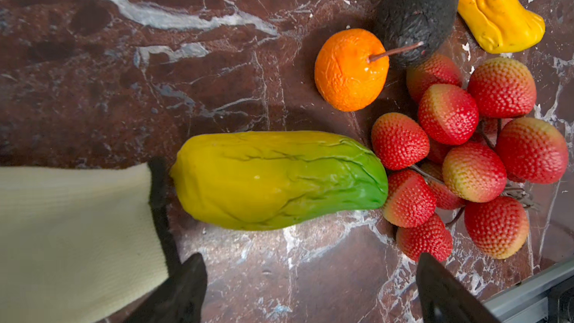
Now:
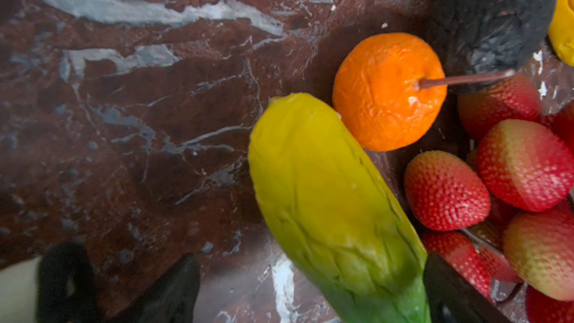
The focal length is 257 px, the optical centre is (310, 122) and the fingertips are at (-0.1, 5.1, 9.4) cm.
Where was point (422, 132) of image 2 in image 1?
[377, 91]
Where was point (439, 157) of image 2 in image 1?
[392, 115]
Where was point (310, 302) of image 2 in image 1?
[308, 231]
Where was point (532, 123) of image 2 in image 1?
[450, 84]
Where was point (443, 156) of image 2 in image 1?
[395, 114]
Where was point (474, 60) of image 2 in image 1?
[400, 43]
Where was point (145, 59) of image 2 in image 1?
[187, 52]
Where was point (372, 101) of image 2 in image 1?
[340, 73]
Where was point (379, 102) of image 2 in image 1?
[345, 73]
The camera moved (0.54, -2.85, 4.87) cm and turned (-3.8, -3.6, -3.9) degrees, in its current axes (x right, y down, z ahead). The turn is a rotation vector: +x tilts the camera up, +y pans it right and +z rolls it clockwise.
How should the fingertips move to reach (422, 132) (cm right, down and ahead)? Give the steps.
Same point in image 1: (377, 91)
Lens distortion: small, but non-square pixels can throw off triangulation
Depth ~ 10.9 cm
Right of the camera = (x - centre x) * depth / focal length = (422 - 310) * 10.9 / 257 = 4.8 cm
Down from the camera = (y - centre y) * depth / focal length = (132 - 122) * 10.9 / 257 = 0.4 cm
Offset = (right, down, depth) - fingertips = (4.8, 0.4, 10.9) - (-0.1, 5.1, 9.4) = (4.9, -4.7, 1.5) cm
Between the fingers? no
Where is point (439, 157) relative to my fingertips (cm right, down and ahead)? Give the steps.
Same point in image 1: (392, 115)
Lens distortion: small
Corrected for the turn = (392, 115) rotated by (3.8, 3.6, 3.9) degrees = (411, 104)
Shift in y = 104 - 157 = -53 px
Pixels from centre = 104 - 122 = -18 px
Depth = (focal length * move down - pixels from centre * move ahead) / shift = (257 * (-2.85) - (-18) * 4.87) / (-53) = (-732.45 - (-87.66)) / (-53) = -644.79 / (-53) = 12.2 cm
Right of the camera = (x - centre x) * depth / focal length = (439 - 310) * 12.2 / 257 = 6.1 cm
Down from the camera = (y - centre y) * depth / focal length = (157 - 122) * 12.2 / 257 = 1.7 cm
Offset = (right, down, depth) - fingertips = (6.1, 1.7, 12.2) - (-0.1, 5.1, 9.4) = (6.2, -3.4, 2.8) cm
Between the fingers? no
